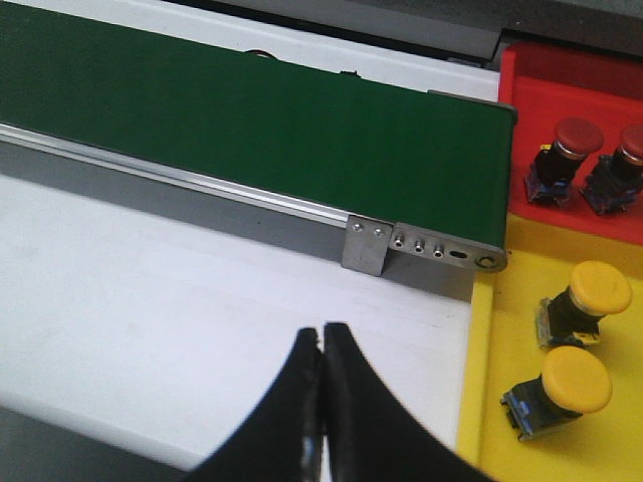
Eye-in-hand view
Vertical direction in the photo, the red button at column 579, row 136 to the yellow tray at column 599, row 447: down.
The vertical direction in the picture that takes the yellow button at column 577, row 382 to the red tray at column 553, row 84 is up.
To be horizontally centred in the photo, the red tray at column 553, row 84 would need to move left.
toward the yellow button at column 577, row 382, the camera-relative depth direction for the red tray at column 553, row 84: closer
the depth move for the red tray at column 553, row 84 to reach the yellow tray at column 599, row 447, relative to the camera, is closer
